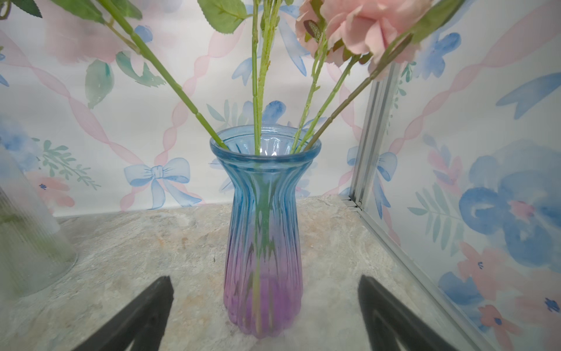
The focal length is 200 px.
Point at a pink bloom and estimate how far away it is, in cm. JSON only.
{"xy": [480, 267], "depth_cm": 28.5}
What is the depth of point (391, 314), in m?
0.071
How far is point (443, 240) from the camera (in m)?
0.334
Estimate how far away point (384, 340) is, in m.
0.079
